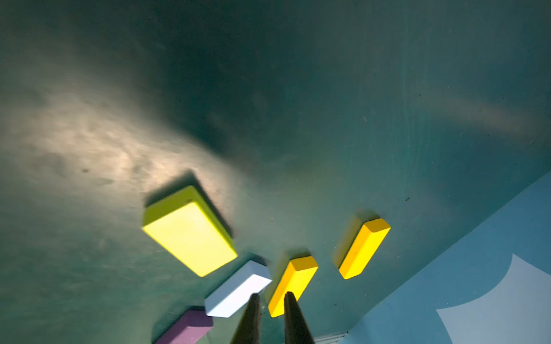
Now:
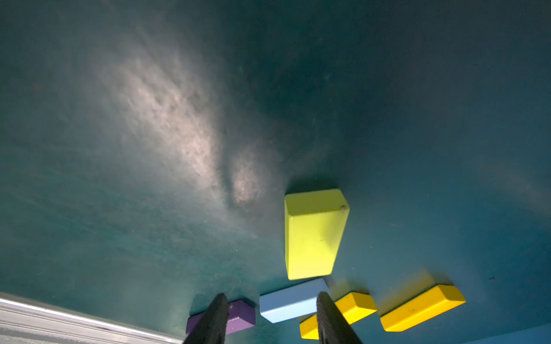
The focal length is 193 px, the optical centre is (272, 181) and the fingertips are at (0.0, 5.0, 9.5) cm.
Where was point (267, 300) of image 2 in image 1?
[210, 300]
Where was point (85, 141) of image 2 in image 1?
out of view
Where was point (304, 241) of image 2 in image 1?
[180, 242]
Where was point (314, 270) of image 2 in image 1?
[219, 260]
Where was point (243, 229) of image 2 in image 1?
[132, 251]
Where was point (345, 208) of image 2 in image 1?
[193, 201]
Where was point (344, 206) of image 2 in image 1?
[190, 199]
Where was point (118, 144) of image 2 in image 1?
out of view
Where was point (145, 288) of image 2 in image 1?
[83, 339]
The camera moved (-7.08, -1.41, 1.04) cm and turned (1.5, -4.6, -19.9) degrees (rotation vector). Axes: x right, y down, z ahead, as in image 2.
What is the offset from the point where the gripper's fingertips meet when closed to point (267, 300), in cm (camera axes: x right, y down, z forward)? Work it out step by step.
Same point in image 1: (210, 300)
Lens distortion: small
Without the rotation = (210, 300) rotated by (-1.5, 4.6, 19.9) degrees = (189, 278)
Parallax in x = 189 - 267 = -78 px
Pixels from centre = 189 - 272 = -83 px
Depth = (focal length × move right - pixels from centre × move ahead) / parallax = (193 × (-7.08) - (-83) × 1.04) / (-78) = (-1366.44 - (-86.32)) / (-78) = -1280.12 / (-78) = 16.4 cm
Right of the camera ≈ -0.4 cm
Down from the camera ≈ 9.5 cm
Offset = (right, down, depth) - fingertips = (-0.4, 9.5, 16.4) - (0.0, 5.0, 9.5) = (-0.4, 4.5, 6.9) cm
Between the fingers? no
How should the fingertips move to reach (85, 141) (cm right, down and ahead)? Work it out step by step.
Same point in image 1: out of view, so can't triangulate
Depth by eye ≈ 7.5 cm
Right of the camera = (x - centre x) × depth / focal length = (85 - 272) × 7.5 / 193 = -7.3 cm
Down from the camera = (y - centre y) × depth / focal length = (141 - 181) × 7.5 / 193 = -1.6 cm
Offset = (right, down, depth) - fingertips = (-7.3, -1.6, 7.5) - (0.0, 5.0, 9.5) = (-7.3, -6.6, -2.0) cm
Between the fingers? no
